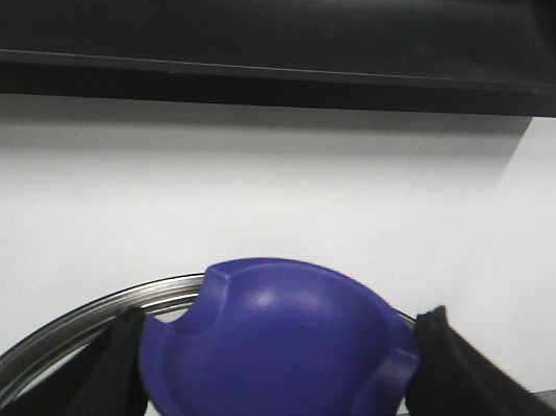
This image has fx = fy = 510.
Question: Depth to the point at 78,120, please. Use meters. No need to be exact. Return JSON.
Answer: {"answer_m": 0.35}

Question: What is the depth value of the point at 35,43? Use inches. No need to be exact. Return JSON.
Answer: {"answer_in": 11}

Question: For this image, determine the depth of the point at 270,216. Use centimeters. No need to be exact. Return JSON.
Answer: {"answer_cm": 40}

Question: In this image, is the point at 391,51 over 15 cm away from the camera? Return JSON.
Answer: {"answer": true}

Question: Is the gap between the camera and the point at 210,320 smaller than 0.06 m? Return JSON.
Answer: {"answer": false}

